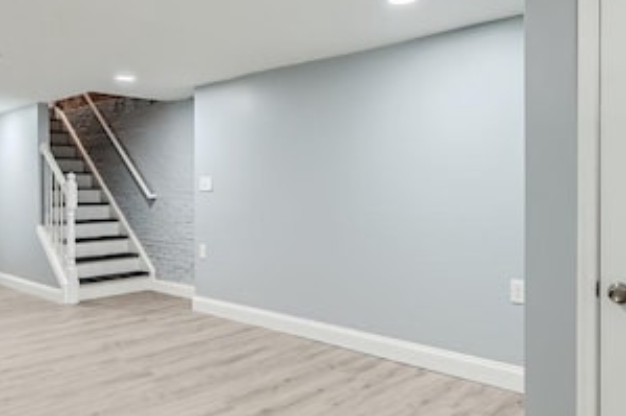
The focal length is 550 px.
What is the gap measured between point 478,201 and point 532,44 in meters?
1.41

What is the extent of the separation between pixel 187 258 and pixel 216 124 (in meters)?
1.73

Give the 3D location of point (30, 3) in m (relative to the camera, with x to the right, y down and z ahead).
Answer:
(-1.59, -1.15, 2.96)

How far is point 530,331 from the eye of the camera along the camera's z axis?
2.34 metres

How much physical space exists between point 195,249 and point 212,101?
1587mm

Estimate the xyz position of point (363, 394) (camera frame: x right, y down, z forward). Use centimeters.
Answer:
(29, 111, 336)

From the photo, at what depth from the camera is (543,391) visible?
232 centimetres

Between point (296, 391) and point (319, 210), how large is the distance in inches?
61.1

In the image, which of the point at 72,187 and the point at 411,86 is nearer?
the point at 411,86

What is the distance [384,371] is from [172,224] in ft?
11.3

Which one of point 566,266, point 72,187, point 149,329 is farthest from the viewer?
point 72,187

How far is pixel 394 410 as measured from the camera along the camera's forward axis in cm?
312

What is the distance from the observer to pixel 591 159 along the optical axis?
2149mm

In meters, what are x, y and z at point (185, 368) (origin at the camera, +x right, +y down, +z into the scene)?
(-0.89, 1.10, 3.79)

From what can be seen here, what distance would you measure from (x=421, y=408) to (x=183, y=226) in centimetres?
381

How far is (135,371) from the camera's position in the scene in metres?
3.74

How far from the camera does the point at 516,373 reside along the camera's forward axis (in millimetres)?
3416

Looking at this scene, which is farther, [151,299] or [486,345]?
[151,299]

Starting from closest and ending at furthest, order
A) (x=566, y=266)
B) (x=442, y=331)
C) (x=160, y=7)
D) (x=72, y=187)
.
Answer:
(x=566, y=266), (x=160, y=7), (x=442, y=331), (x=72, y=187)

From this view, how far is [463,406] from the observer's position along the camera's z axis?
319 cm

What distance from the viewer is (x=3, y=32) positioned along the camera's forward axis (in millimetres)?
3486

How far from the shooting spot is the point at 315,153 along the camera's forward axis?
14.7 ft

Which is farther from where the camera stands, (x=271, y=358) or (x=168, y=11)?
(x=271, y=358)
